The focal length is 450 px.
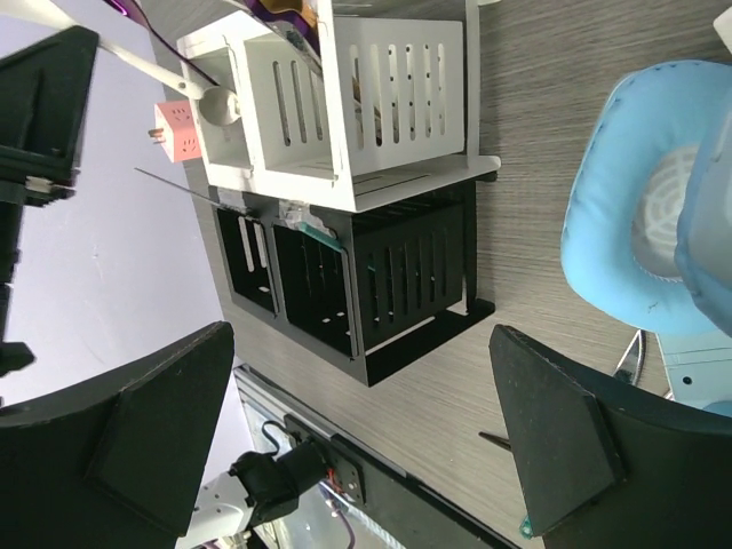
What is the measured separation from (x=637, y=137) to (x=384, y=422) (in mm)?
428

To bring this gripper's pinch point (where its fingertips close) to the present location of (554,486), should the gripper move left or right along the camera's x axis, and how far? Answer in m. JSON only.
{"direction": "right", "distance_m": 0.044}

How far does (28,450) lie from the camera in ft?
0.196

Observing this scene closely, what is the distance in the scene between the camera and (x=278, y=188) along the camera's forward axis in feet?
0.902

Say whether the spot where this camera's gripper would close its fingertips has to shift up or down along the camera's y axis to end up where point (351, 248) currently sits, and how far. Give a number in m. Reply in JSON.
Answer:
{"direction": "up", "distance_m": 0.031}

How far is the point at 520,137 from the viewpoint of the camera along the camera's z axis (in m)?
0.284

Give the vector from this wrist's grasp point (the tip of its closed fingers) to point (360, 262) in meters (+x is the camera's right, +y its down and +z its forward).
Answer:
(-0.001, -0.024, 0.097)

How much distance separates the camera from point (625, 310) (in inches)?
8.01

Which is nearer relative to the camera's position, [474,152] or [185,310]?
[474,152]

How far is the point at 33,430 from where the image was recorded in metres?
0.061

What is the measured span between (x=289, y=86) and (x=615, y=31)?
0.182 meters

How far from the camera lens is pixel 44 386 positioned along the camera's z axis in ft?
2.290

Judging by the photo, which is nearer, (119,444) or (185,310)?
(119,444)

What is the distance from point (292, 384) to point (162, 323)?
0.923ft

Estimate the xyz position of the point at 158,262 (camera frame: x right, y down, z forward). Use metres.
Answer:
(-0.365, -0.020, 0.777)

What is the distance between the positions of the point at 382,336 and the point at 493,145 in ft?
0.485

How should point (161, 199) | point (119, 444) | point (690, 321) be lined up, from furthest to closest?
1. point (161, 199)
2. point (690, 321)
3. point (119, 444)

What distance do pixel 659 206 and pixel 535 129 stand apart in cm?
10.3

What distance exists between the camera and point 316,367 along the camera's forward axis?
2.014 ft

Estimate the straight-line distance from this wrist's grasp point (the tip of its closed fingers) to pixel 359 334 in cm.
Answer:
11.0

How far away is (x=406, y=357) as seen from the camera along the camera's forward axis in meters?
0.294

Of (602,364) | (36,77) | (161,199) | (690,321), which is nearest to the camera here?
(690,321)

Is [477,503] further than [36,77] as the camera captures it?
Yes

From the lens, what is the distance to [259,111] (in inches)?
10.54

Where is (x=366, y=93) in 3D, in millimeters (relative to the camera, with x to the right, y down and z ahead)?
(-1, -91, 226)

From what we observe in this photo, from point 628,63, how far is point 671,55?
19 millimetres

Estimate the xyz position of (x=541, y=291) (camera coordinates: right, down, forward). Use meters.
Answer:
(0.120, 0.012, 0.308)
